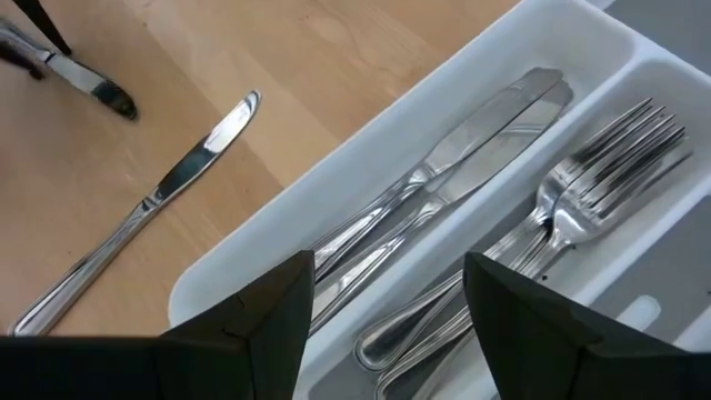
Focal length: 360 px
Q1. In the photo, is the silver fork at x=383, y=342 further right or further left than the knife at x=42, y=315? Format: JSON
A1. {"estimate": "right"}

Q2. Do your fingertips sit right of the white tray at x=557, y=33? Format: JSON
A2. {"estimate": false}

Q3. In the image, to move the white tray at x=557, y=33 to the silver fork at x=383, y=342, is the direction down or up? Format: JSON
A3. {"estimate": "down"}

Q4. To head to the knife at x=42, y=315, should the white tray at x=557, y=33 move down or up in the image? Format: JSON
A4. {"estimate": "down"}

